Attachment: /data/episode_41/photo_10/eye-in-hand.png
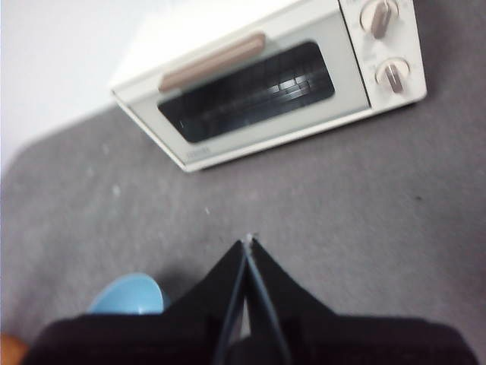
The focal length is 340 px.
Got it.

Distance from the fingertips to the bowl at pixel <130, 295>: 35.4cm.
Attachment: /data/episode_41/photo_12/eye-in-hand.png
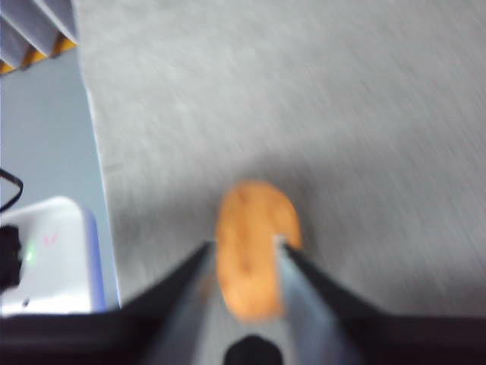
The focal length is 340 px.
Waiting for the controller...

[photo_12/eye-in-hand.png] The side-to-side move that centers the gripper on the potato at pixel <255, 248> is 0.4cm to the right.
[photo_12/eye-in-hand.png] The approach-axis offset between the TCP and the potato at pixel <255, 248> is 7.4cm.
